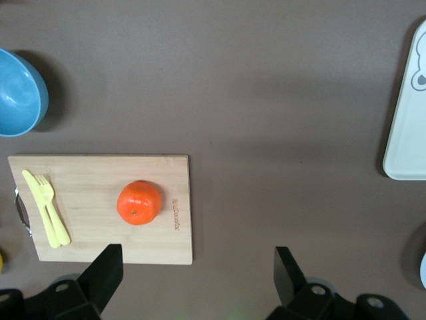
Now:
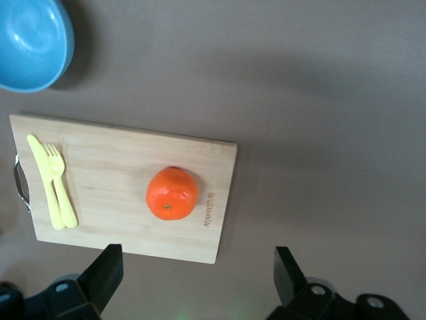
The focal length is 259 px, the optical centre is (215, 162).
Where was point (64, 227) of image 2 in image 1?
[60, 245]
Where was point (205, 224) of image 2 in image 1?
[175, 227]
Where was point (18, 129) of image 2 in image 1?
[15, 167]
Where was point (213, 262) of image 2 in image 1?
[190, 263]
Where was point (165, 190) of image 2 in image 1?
[129, 198]
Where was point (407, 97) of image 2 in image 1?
[317, 96]
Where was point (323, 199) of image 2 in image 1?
[273, 192]
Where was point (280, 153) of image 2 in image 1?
[225, 157]
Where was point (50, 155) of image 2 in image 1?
[41, 184]
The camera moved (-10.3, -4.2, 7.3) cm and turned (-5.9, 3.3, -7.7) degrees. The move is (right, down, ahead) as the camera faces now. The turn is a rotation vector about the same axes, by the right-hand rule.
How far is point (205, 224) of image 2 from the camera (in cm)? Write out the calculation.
Match in image 1: (175, 227)
Lens distortion: small
Without the rotation = (175, 227) rotated by (5.9, -3.3, 7.7) degrees = (154, 193)
Shift in x = 154 - 205 = -51 px
Pixels from centre = 154 - 215 = -61 px
Depth = (focal length × move right - pixels from centre × move ahead) / shift = (259 × (-10.3) - (-61) × 7.3) / (-51) = (-2667.7 - (-445.3)) / (-51) = -2222.4 / (-51) = 43.6 cm
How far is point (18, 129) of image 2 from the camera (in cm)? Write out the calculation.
Match in image 1: (15, 167)
Lens distortion: small
Without the rotation = (15, 167) rotated by (5.9, -3.3, 7.7) degrees = (-9, 110)
Shift in x = -9 - 18 = -27 px
Pixels from centre = -9 - 215 = -224 px
Depth = (focal length × move right - pixels from centre × move ahead) / shift = (259 × (-10.3) - (-224) × 7.3) / (-27) = (-2667.7 - (-1635.2)) / (-27) = -1032.5 / (-27) = 38.2 cm
